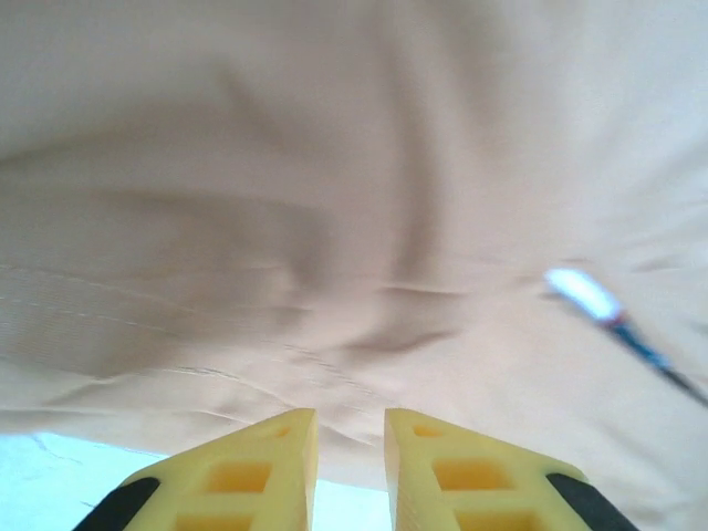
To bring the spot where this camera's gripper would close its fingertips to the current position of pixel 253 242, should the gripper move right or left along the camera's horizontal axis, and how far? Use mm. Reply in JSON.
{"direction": "left", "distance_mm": 24}

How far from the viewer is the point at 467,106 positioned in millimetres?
118

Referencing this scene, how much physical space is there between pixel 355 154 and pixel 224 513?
0.083 m

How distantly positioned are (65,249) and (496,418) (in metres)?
0.171

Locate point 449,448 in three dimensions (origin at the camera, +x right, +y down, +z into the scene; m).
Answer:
(0.017, 0.030, 0.071)

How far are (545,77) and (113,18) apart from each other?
110mm

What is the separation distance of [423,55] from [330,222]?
0.156ft

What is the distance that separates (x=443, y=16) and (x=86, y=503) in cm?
16.2

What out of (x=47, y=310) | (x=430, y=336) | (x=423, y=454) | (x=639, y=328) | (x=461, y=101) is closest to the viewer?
(x=423, y=454)

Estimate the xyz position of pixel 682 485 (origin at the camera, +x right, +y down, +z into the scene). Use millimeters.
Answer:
(254, 166, 327)

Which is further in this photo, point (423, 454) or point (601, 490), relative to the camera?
point (601, 490)

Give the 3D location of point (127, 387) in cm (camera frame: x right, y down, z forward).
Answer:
(-5.7, 3.1, 11.2)

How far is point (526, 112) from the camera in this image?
0.126 m

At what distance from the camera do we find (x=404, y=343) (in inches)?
5.72

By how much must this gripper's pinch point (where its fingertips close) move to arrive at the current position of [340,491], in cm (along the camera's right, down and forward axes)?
(-0.4, 5.1, 7.3)

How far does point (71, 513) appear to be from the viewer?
0.121 m

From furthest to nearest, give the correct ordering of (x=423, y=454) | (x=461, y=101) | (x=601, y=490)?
(x=601, y=490)
(x=461, y=101)
(x=423, y=454)

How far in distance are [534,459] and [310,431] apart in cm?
3.9

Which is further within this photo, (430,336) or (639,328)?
(639,328)

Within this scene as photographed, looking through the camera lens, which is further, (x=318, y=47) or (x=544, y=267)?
(x=544, y=267)

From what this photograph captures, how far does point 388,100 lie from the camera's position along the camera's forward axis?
0.108m

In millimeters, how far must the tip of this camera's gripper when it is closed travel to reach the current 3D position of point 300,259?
46

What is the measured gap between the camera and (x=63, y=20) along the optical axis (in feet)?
0.254

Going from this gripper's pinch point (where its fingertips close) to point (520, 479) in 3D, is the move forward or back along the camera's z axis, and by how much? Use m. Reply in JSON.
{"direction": "back", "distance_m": 0.031}

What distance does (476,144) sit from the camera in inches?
4.88

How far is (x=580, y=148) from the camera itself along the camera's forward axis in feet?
0.463

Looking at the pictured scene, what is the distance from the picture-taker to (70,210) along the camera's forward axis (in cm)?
9.0
